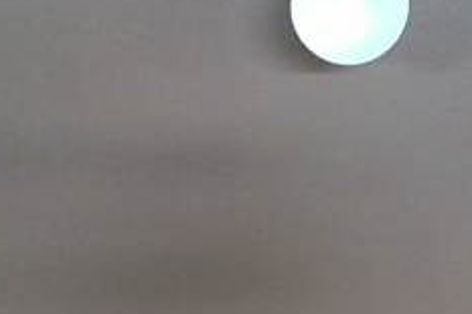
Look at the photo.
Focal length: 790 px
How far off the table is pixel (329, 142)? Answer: ~0.0 centimetres
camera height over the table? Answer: ~60.0 centimetres
